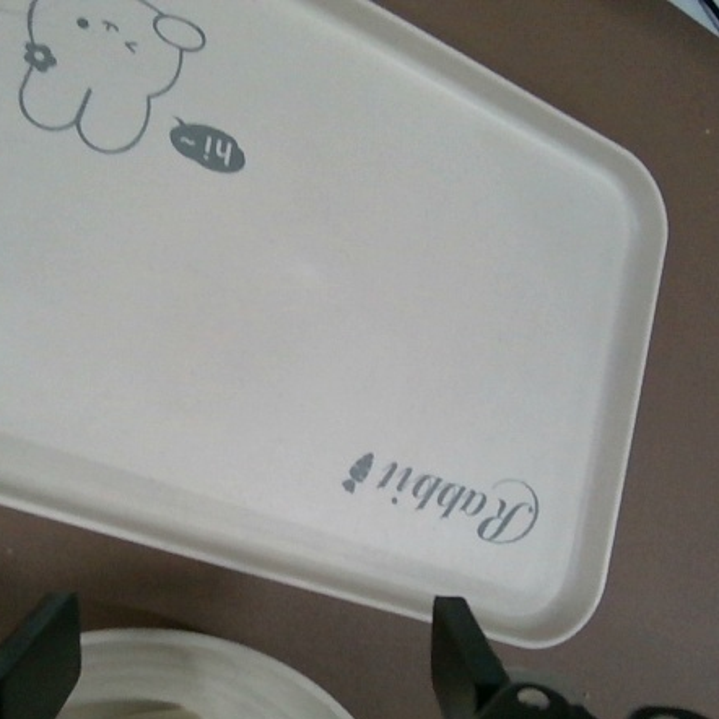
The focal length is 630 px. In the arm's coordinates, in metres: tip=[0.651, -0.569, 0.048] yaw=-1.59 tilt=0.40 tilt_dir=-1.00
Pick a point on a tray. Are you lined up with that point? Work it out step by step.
Tray: pixel (254, 288)
Spot straight below the gripper: (214, 602)
Offset right in the picture ≈ 0.014 m
Offset up in the picture ≈ 0.109 m
Picture right, in the arm's axes = (cos(yaw), sin(yaw)) = (cos(-1.59), sin(-1.59)) = (-0.019, -1.000)
Picture up, in the arm's axes = (-sin(yaw), cos(yaw)) = (1.000, -0.019)
Move = offset right * picture right + offset up * picture up = 0.014 * (-0.019, -1.000) + 0.109 * (1.000, -0.019) = (0.109, -0.016) m
New position = tip + move = (0.651, -0.569) + (0.109, -0.016) = (0.760, -0.585) m
Distance to move = sqrt(0.109^2 + (-0.016)^2) = 0.110 m
Lined up (within 0.02 m)? 0.110 >= 0.02, so no
